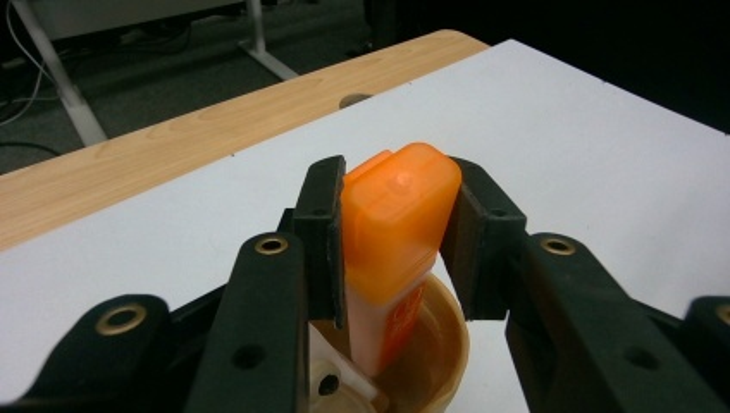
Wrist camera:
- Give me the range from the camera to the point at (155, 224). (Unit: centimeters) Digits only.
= 23.6
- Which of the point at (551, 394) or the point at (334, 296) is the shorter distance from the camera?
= point at (551, 394)
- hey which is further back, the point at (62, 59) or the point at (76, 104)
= point at (62, 59)
